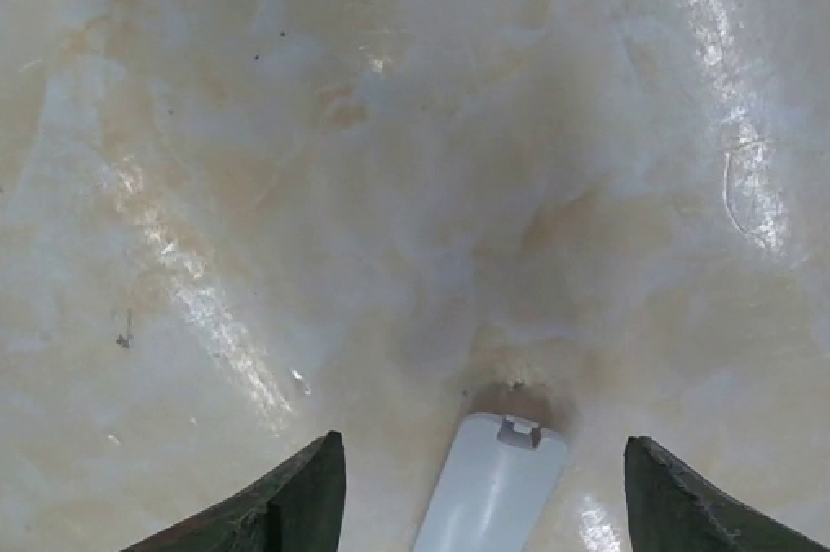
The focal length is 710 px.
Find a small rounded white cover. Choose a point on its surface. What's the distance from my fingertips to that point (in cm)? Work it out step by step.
Where the fingertips would meet: pixel (483, 449), depth ≈ 14.9 cm
Small rounded white cover: pixel (490, 502), depth ≈ 17.9 cm
Ahead = object depth - fingertip depth = 17.9 - 14.9 = 3.0 cm
Right of the fingertips ≈ 0.1 cm
Down from the fingertips ≈ 1.8 cm
Total distance = √(ahead² + right² + down²) = √(3.0² + 0.1² + 1.8²) = 3.5 cm
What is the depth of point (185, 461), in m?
0.181
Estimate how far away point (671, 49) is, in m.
0.134
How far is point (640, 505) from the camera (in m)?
0.134
